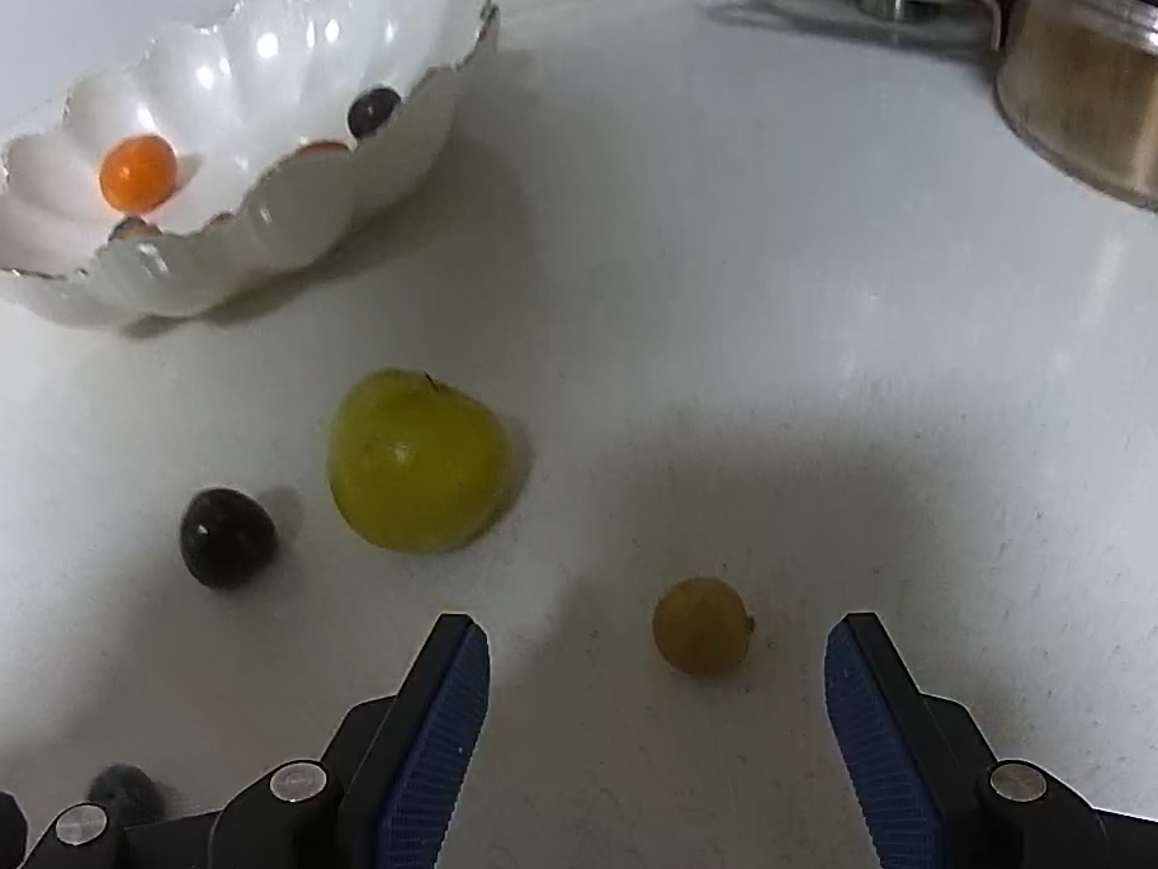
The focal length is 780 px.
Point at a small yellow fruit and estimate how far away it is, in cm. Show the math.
Pixel: (705, 627)
Edges: (652, 626), (754, 626)
Span in pixels = 754 - 652 = 102 px
True span: about 2.3 cm
Depth = focal length * true span / span in pixels = 780 * 2.3 / 102 = 17.6 cm
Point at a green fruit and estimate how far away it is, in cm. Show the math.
Pixel: (416, 456)
Edges: (414, 552), (423, 374)
Span in pixels = sqrt((423 - 414)^2 + (552 - 374)^2) = 178 px
True span: about 4.5 cm
Depth = focal length * true span / span in pixels = 780 * 4.5 / 178 = 19.7 cm
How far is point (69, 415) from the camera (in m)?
0.259
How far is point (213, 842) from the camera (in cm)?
6.3
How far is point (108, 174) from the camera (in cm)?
31.9
